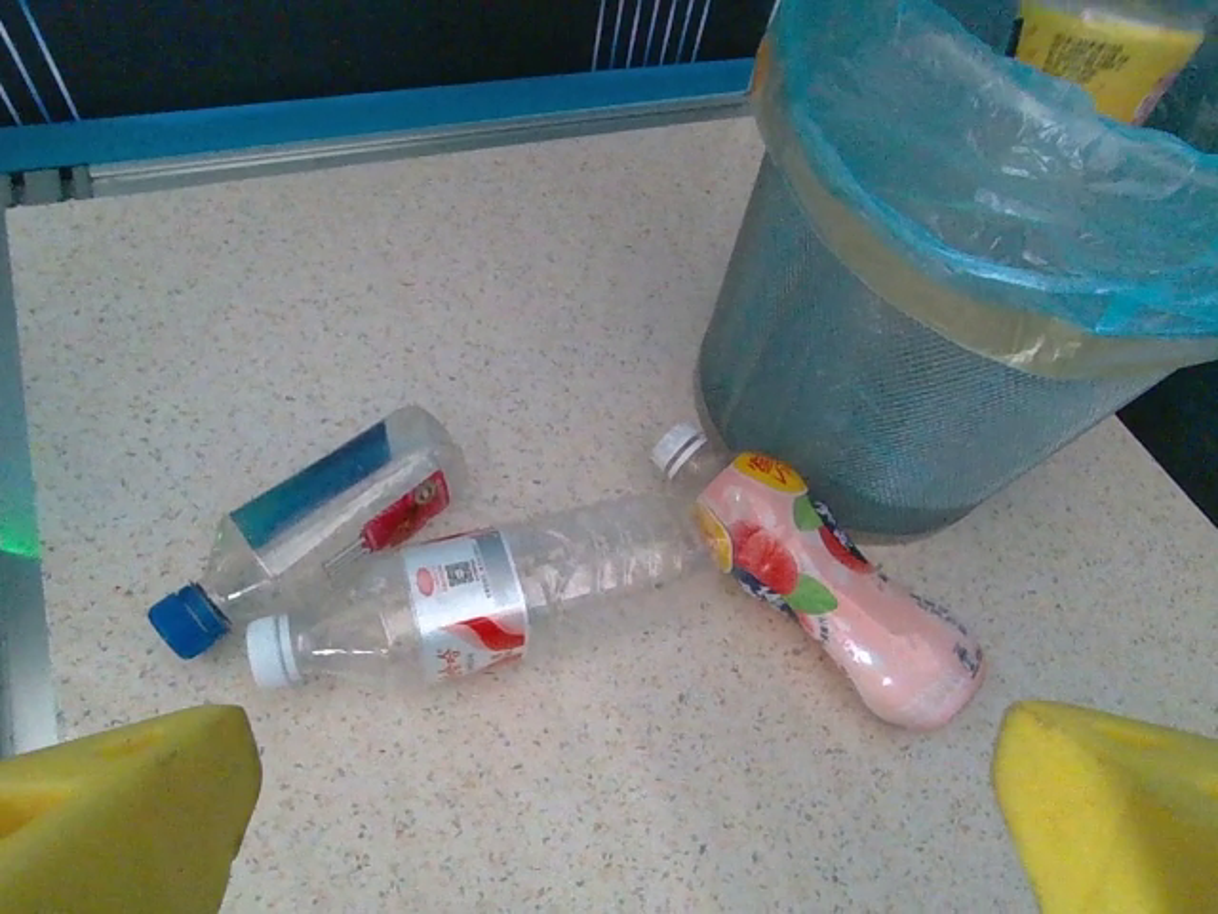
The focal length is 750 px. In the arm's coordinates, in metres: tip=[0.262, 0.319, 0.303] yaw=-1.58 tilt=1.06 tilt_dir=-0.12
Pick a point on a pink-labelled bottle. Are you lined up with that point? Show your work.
Pink-labelled bottle: at (916, 667)
Spot straight below the gripper: (492, 899)
Offset right in the image ≈ 0.197 m
Offset up in the image ≈ 0.099 m
Image right, in the arm's axes = (cos(yaw), sin(yaw)) = (cos(-1.58), sin(-1.58)) = (-0.009, -1.000)
Image up, in the arm's axes = (-sin(yaw), cos(yaw)) = (1.000, -0.009)
Move = offset right × image right + offset up × image up = 0.197 × (-0.009, -1.000) + 0.099 × (1.000, -0.009) = (0.097, -0.198) m
Goal = tip + move = (0.262, 0.319) + (0.097, -0.198) = (0.359, 0.121) m
Length of the move = √(0.097² + (-0.198)²) = 0.220 m
Lined up (within 0.02 m)? 0.220 ≥ 0.02, so no
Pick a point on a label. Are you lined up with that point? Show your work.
Label: at (467, 595)
Spot straight below the gripper: (492, 899)
Offset right in the image ≈ -0.025 m
Offset up in the image ≈ 0.116 m
Image right, in the arm's axes = (cos(yaw), sin(yaw)) = (cos(-1.58), sin(-1.58)) = (-0.009, -1.000)
Image up, in the arm's axes = (-sin(yaw), cos(yaw)) = (1.000, -0.009)
Move = offset right × image right + offset up × image up = -0.025 × (-0.009, -1.000) + 0.116 × (1.000, -0.009) = (0.116, 0.024) m
Goal = tip + move = (0.262, 0.319) + (0.116, 0.024) = (0.378, 0.343) m
Length of the move = √(0.116² + 0.024²) = 0.118 m
Lined up (within 0.02 m)? 0.118 ≥ 0.02, so no
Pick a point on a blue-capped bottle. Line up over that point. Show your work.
Blue-capped bottle: at (356, 503)
Spot straight below the gripper: (492, 899)
Offset right in the image ≈ -0.084 m
Offset up in the image ≈ 0.164 m
Image right, in the arm's axes = (cos(yaw), sin(yaw)) = (cos(-1.58), sin(-1.58)) = (-0.009, -1.000)
Image up, in the arm's axes = (-sin(yaw), cos(yaw)) = (1.000, -0.009)
Move = offset right × image right + offset up × image up = -0.084 × (-0.009, -1.000) + 0.164 × (1.000, -0.009) = (0.165, 0.083) m
Goal = tip + move = (0.262, 0.319) + (0.165, 0.083) = (0.427, 0.402) m
Length of the move = √(0.165² + 0.083²) = 0.185 m
Lined up to begin with (within 0.02 m)? 0.185 ≥ 0.02, so no
